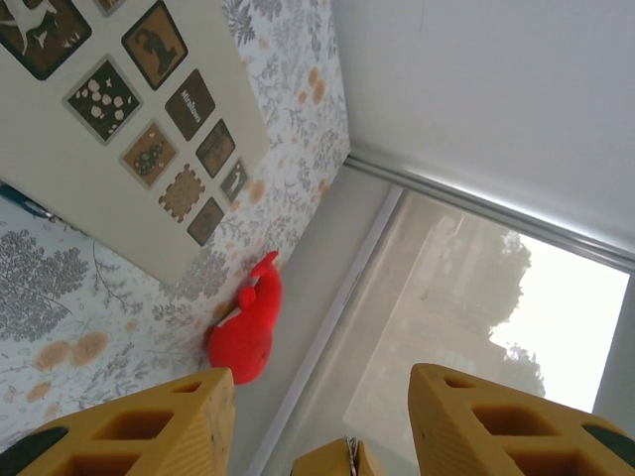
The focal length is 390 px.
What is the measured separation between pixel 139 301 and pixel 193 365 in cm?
22.8

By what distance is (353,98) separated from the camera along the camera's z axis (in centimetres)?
80.2

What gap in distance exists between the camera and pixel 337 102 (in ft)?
2.414

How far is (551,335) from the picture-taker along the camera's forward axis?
32.63 inches

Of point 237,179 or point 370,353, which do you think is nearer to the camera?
point 237,179

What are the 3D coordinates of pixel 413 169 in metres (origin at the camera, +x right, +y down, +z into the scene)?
(0.232, -0.161, 0.906)

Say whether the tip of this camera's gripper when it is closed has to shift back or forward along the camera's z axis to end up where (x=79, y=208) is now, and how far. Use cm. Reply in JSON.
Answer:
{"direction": "forward", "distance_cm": 14.5}

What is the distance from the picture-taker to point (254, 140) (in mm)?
378

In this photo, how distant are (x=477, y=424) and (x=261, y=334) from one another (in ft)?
1.973

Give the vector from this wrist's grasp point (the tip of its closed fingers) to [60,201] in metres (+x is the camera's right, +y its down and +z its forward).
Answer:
(-0.149, -0.056, 0.131)

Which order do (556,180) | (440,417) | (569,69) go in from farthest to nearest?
(556,180), (569,69), (440,417)

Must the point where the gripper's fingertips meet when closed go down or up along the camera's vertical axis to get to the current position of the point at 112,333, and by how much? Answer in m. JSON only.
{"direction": "down", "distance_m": 0.072}

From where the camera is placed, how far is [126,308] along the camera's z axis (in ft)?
1.441

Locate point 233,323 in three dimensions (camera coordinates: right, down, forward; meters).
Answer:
(-0.129, 0.139, 0.633)

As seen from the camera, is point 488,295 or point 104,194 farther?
point 488,295

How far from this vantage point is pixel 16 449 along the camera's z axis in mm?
59

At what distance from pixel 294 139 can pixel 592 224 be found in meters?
0.649

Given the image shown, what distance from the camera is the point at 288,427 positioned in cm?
81.7

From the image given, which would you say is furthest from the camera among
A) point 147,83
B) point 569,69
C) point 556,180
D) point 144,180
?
point 556,180

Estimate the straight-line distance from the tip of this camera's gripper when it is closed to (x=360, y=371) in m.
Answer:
0.819

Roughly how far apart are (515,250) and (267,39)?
2.362ft

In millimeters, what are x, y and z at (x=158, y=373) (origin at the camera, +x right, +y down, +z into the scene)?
(-220, 192, 551)

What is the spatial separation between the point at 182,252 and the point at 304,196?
45.0 cm

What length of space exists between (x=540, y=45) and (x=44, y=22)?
566 mm

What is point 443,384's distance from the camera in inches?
3.09

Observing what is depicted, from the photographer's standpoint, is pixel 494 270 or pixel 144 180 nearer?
pixel 144 180

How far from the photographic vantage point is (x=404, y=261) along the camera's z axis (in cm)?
93.0
